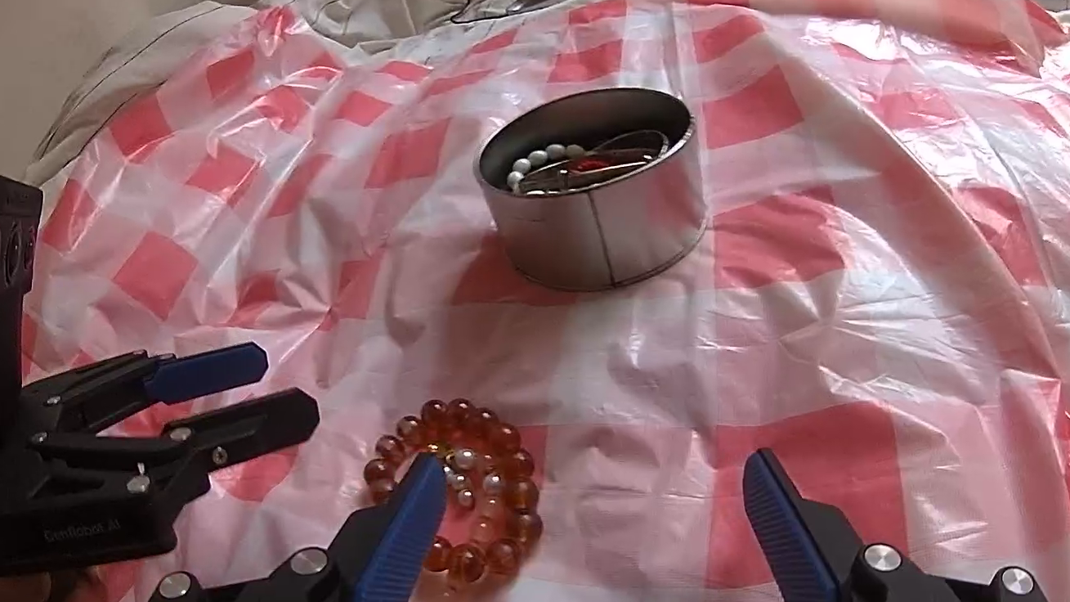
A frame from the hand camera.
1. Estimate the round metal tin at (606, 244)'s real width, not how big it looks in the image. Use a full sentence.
Measured across, the round metal tin at (606, 244) comes to 8.7 cm.
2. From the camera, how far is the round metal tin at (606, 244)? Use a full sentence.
The camera is separated from the round metal tin at (606, 244) by 19.2 cm.
